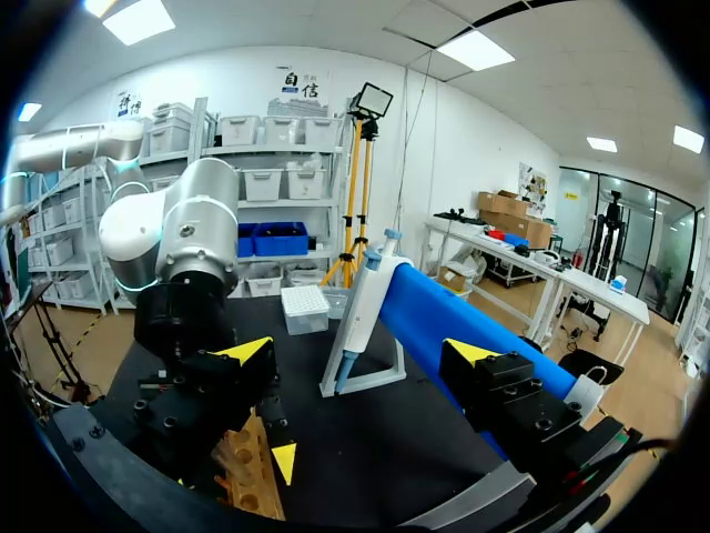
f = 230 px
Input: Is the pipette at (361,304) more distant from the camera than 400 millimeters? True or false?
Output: false
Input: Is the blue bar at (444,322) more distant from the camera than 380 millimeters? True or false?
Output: false
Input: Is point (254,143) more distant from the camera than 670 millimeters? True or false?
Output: true
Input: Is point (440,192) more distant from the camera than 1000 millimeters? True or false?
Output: true
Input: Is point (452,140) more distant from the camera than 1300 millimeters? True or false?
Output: true
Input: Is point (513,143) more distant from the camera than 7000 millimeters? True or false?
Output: false
